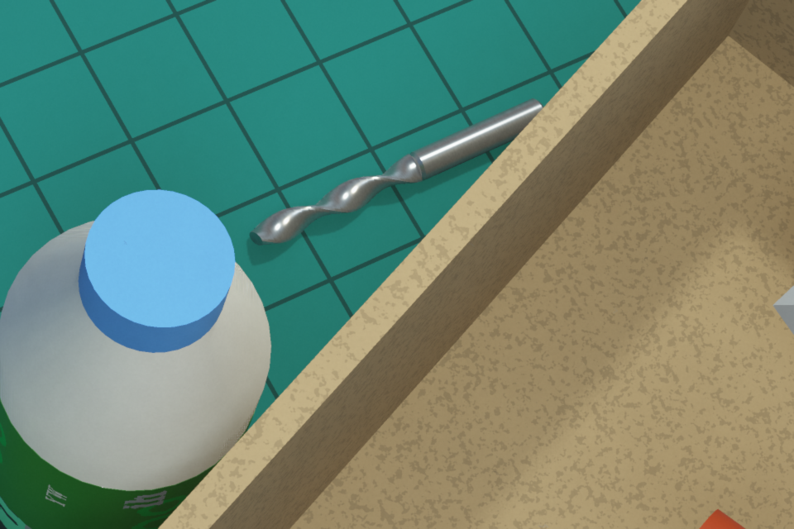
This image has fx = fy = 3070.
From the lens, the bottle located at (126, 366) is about 62.0 centimeters away.
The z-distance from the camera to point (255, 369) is 64.4 centimeters.
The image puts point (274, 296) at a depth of 76.3 centimeters.
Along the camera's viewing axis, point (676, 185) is 79.4 centimeters out.
